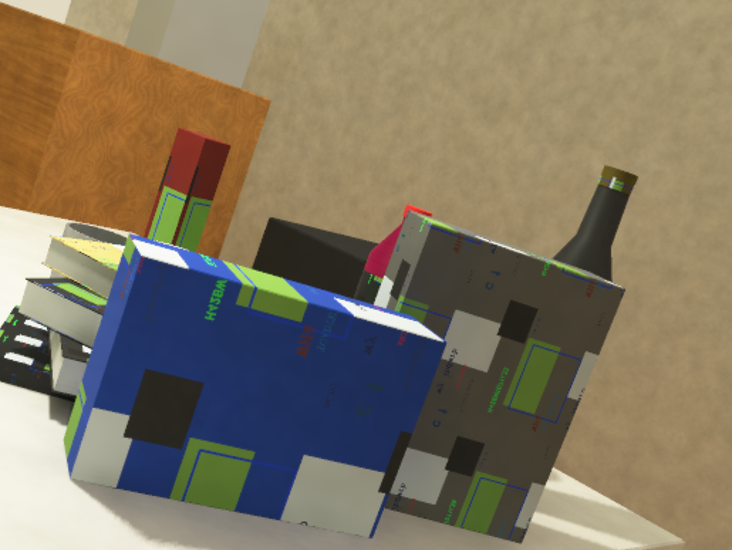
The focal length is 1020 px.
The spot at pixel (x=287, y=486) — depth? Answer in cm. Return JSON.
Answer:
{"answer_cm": 66.4}
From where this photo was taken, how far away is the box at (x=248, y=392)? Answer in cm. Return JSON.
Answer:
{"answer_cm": 63.8}
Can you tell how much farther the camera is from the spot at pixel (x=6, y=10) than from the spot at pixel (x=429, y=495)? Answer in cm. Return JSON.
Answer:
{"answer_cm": 153.1}
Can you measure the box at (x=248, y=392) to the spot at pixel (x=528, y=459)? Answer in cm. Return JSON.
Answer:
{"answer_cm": 25.4}
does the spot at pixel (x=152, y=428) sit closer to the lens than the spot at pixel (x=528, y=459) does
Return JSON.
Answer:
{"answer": true}
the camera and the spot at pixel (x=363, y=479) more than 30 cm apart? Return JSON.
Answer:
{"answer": true}
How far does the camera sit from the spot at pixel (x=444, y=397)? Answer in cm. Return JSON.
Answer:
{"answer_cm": 75.6}
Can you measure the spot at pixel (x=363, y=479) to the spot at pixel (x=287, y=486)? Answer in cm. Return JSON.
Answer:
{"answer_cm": 5.2}
